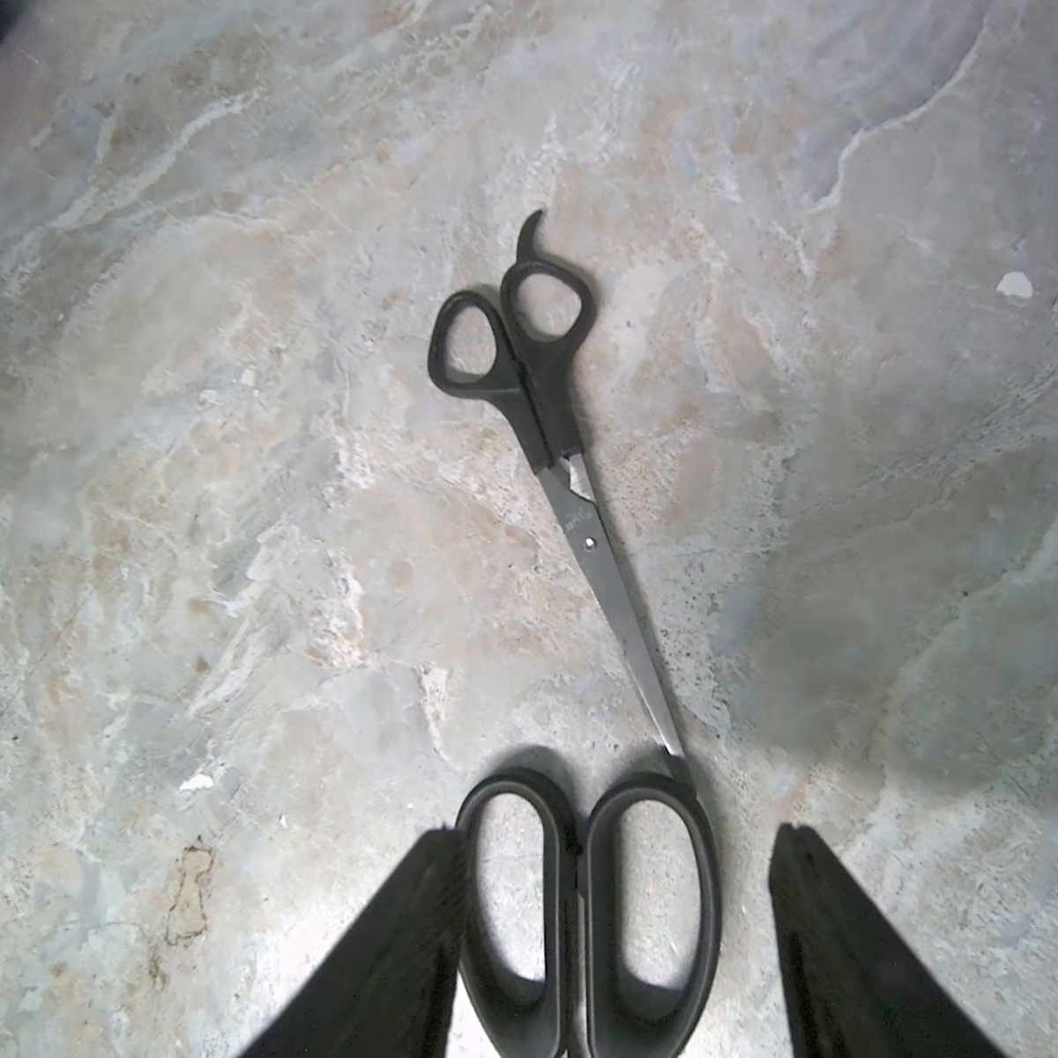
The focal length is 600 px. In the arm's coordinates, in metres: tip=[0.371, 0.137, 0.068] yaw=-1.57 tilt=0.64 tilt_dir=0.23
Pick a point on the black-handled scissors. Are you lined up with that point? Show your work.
Black-handled scissors: pixel (525, 1011)
Where the gripper would land if lowered straight down: (645, 773)
Offset right in the picture ≈ -0.031 m
Offset up in the picture ≈ -0.058 m
Picture right, in the arm's axes = (cos(yaw), sin(yaw)) = (cos(-1.57), sin(-1.57)) = (0.001, -1.000)
Picture up, in the arm's axes = (-sin(yaw), cos(yaw)) = (1.000, 0.001)
Move = offset right × picture right + offset up × picture up = -0.031 × (0.001, -1.000) + (-0.058) × (1.000, 0.001) = (-0.058, 0.031) m
New position = tip + move = (0.371, 0.137) + (-0.058, 0.031) = (0.313, 0.168) m
Distance to move = √((-0.058)² + 0.031²) = 0.066 m
Lined up (within 0.02 m)? 0.066 ≥ 0.02, so no
